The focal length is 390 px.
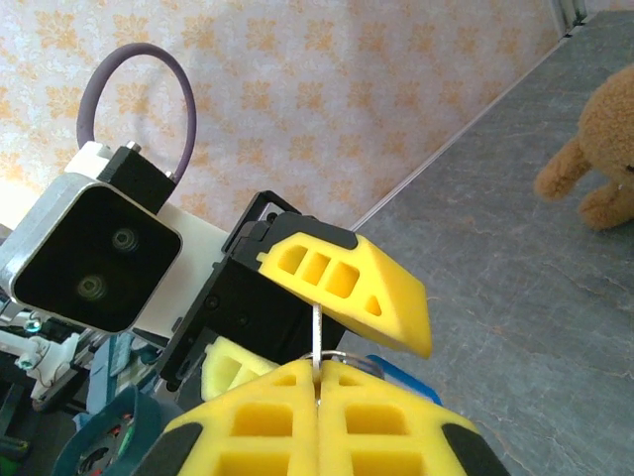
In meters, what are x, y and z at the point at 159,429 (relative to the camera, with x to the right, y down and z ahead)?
(-0.298, 0.361, 0.711)

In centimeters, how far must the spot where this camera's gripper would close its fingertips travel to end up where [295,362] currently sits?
1.0

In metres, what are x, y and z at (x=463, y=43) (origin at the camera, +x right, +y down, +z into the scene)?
(0.261, -0.352, 0.706)

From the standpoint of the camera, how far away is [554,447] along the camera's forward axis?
351mm

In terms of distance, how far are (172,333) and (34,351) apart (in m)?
1.29

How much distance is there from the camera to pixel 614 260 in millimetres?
414

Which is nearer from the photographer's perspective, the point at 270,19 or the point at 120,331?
the point at 120,331

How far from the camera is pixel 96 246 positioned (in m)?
0.12

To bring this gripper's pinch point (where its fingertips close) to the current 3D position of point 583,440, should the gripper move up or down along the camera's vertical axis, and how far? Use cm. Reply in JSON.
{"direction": "down", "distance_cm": 14.8}

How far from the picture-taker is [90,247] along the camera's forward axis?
120 millimetres

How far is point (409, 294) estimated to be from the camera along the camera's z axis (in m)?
0.12

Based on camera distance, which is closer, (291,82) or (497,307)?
(497,307)

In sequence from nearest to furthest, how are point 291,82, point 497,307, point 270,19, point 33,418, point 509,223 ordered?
1. point 497,307
2. point 509,223
3. point 270,19
4. point 291,82
5. point 33,418

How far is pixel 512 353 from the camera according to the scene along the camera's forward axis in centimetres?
42.3

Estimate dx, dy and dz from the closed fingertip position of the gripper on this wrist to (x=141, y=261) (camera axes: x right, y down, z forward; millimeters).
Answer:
(-63, -26, 41)

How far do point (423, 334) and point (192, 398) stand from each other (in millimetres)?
81

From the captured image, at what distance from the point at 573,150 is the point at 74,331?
1.46 m

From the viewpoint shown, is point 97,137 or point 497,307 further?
point 97,137

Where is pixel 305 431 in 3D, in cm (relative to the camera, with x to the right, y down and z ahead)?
(-0.2, 3.2, 6.3)

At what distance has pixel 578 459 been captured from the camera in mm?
336

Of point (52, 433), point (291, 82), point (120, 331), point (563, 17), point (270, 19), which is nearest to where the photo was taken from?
point (120, 331)

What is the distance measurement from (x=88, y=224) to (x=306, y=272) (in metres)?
0.07

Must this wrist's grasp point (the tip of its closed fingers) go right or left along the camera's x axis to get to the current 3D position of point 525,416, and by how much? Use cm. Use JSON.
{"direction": "right", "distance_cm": 20.2}

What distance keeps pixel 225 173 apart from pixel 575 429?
601 millimetres

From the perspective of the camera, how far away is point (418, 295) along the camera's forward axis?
12.3cm

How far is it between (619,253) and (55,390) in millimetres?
1459

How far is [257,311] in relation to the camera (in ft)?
0.54
